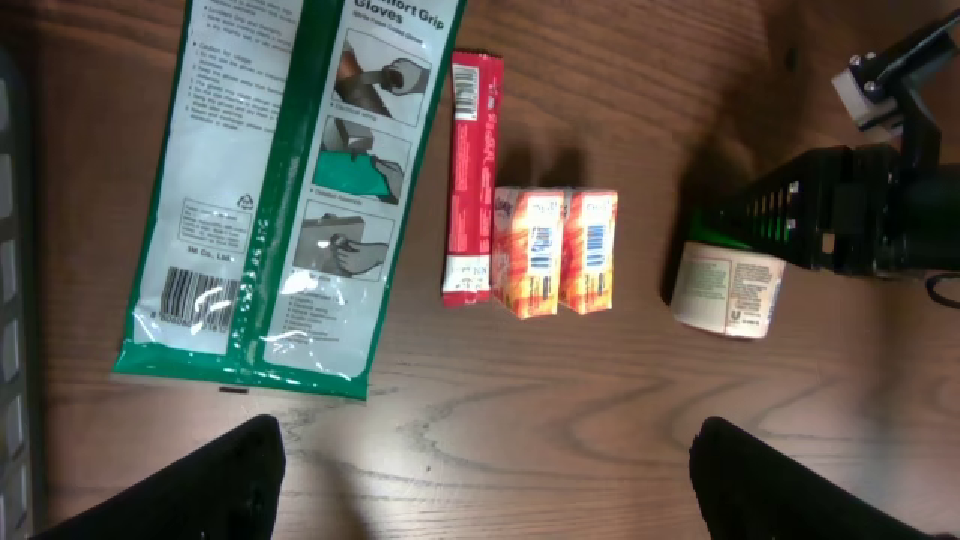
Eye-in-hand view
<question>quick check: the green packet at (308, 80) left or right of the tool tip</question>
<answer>left</answer>
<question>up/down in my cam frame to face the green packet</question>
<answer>up</answer>
